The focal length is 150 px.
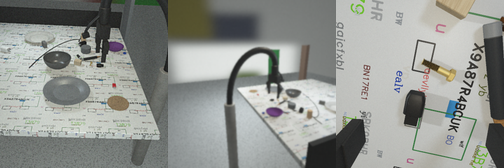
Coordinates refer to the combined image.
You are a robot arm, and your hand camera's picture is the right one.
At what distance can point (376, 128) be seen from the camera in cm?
19.9

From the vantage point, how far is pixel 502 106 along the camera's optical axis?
15.7 cm

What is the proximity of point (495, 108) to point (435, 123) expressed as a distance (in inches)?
2.79

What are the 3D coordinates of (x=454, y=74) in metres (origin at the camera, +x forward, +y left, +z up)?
(0.155, -0.035, 0.010)

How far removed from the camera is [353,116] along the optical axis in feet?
0.642

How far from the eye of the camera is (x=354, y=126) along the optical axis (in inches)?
4.84

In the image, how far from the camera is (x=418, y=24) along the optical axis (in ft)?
0.509

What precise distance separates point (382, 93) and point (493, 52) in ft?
0.418

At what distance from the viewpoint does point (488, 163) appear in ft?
0.658

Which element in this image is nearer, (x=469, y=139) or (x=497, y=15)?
(x=497, y=15)

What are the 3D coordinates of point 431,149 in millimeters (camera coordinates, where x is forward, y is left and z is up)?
(202, -15, -86)

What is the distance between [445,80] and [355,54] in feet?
0.342

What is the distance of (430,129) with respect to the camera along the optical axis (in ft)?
0.630

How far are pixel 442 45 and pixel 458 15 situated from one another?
3.4cm

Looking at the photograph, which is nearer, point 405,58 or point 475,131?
point 405,58

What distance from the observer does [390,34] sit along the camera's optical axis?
161 millimetres

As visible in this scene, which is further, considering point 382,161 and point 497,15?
point 382,161
